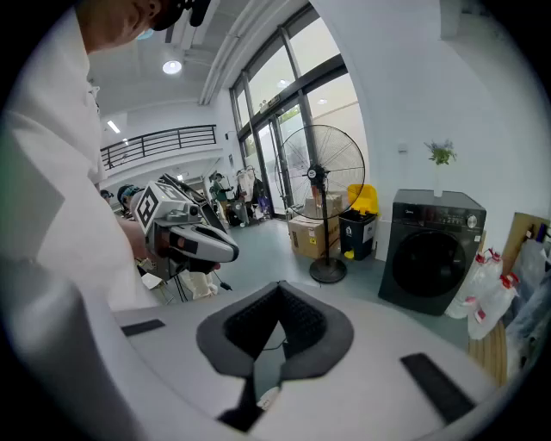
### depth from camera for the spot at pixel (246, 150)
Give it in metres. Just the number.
3.603

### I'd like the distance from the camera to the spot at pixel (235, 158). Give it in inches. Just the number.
148.2

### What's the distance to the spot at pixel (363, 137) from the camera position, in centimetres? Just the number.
135.6

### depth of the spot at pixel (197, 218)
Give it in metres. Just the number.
0.220

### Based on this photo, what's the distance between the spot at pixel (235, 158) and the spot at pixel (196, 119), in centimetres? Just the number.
214.2

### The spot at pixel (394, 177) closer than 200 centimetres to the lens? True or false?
True.

